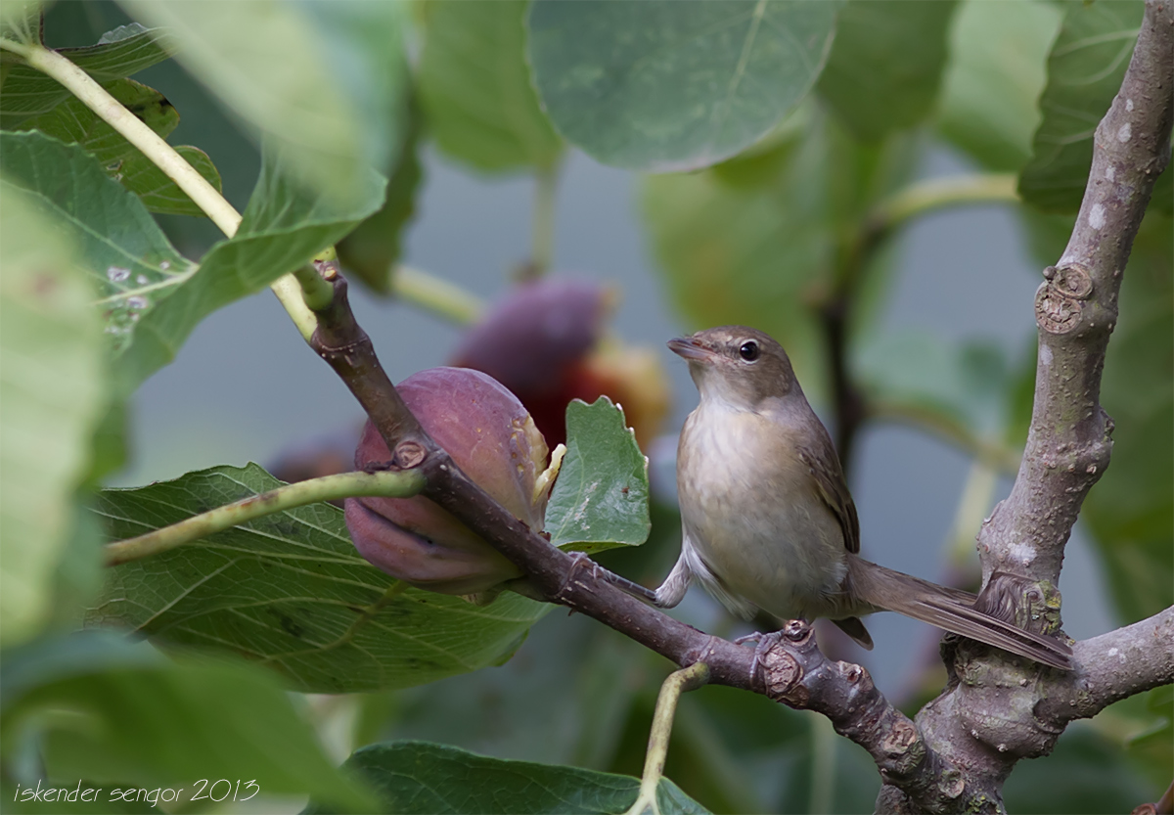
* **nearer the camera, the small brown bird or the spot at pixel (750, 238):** The small brown bird
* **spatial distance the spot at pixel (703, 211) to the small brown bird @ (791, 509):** 15.2cm
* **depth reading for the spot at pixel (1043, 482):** 27.5cm
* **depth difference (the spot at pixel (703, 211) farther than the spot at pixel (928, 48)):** 12.1cm
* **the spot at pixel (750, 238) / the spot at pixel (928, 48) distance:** 13.0cm
